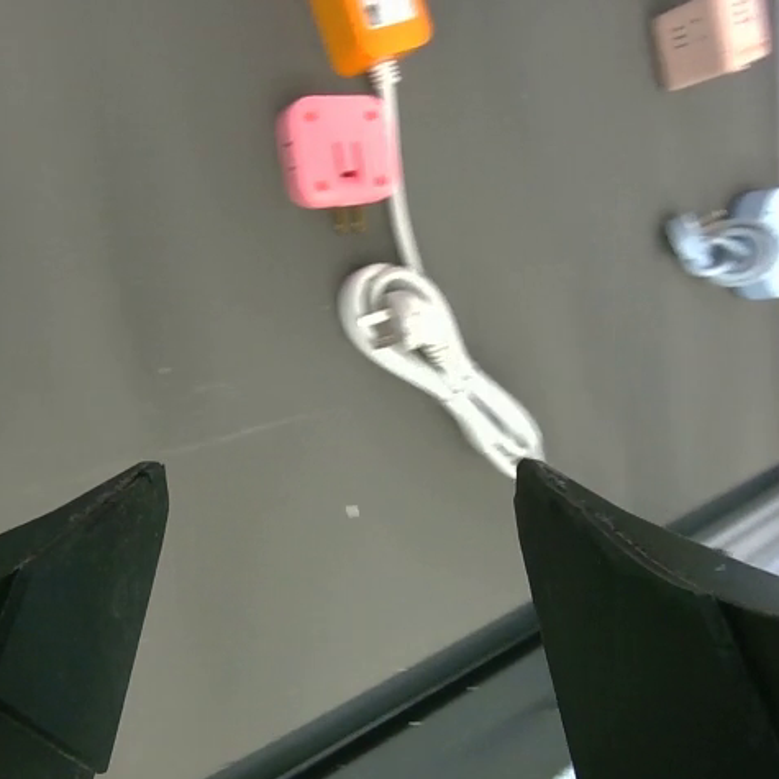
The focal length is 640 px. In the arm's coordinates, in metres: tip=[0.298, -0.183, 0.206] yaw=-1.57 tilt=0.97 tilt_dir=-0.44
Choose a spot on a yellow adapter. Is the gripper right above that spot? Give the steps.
Yellow adapter: pixel (364, 33)
Where the gripper would land: (136, 424)
Offset right in the image ≈ 0.112 m
Offset up in the image ≈ 0.205 m
Image right, in the arm's axes = (cos(yaw), sin(yaw)) = (cos(-1.57), sin(-1.57)) = (0.001, -1.000)
Image up, in the arm's axes = (-sin(yaw), cos(yaw)) = (1.000, 0.001)
Move = offset right × image right + offset up × image up = 0.112 × (0.001, -1.000) + 0.205 × (1.000, 0.001) = (0.205, -0.112) m
Target = tip + move = (0.298, -0.183) + (0.205, -0.112) = (0.503, -0.295) m
Length of the move = √(0.205² + (-0.112)²) = 0.234 m
Lined up (within 0.02 m)? 0.234 ≥ 0.02, so no
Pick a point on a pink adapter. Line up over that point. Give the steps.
Pink adapter: pixel (338, 154)
Where the gripper would land: (136, 424)
Offset right in the image ≈ 0.105 m
Offset up in the image ≈ 0.144 m
Image right, in the arm's axes = (cos(yaw), sin(yaw)) = (cos(-1.57), sin(-1.57)) = (0.001, -1.000)
Image up, in the arm's axes = (-sin(yaw), cos(yaw)) = (1.000, 0.001)
Move = offset right × image right + offset up × image up = 0.105 × (0.001, -1.000) + 0.144 × (1.000, 0.001) = (0.144, -0.105) m
Target = tip + move = (0.298, -0.183) + (0.144, -0.105) = (0.442, -0.288) m
Length of the move = √(0.144² + (-0.105)²) = 0.178 m
Lined up before the move (within 0.02 m)? 0.178 ≥ 0.02, so no
